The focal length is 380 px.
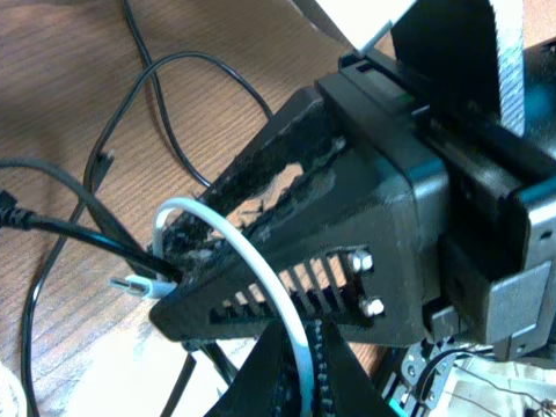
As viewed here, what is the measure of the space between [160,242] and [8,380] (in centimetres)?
15.1

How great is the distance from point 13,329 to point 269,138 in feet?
0.631

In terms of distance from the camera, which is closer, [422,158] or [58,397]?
[422,158]

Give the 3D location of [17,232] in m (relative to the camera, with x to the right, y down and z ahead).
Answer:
(-0.148, 0.014, 0.224)

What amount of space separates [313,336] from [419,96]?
0.232 feet

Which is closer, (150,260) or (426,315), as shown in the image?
(426,315)

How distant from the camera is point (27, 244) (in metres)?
0.226

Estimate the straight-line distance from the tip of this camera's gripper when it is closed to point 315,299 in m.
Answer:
0.024

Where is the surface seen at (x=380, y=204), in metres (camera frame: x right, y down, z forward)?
(0.023, -0.001, 0.082)

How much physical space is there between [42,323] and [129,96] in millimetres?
157

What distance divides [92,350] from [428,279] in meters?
0.217

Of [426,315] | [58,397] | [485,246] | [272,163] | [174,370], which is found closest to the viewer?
[485,246]

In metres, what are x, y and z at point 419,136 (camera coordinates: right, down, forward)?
(0.036, -0.018, 0.093)

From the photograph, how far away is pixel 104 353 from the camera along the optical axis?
0.785ft

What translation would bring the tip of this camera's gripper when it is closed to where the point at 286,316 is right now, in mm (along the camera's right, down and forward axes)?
(-3, -9, -10)

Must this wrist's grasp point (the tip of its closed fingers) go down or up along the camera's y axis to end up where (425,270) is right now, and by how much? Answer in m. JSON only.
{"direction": "up", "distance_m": 0.018}

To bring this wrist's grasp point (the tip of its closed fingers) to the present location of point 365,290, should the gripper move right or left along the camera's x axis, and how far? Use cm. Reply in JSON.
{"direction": "right", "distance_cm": 1.9}

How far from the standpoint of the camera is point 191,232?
13.1 cm

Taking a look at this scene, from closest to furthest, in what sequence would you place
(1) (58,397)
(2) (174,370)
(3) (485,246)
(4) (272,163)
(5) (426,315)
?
(3) (485,246)
(5) (426,315)
(4) (272,163)
(1) (58,397)
(2) (174,370)

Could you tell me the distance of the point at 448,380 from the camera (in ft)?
1.392

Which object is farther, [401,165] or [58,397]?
[58,397]

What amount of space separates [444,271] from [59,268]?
0.734ft

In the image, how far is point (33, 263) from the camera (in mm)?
227

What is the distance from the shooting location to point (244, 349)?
291 millimetres

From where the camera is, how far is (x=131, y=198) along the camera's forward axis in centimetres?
26.4

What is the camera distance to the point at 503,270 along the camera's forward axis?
7.8 centimetres

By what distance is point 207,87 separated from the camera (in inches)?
12.37
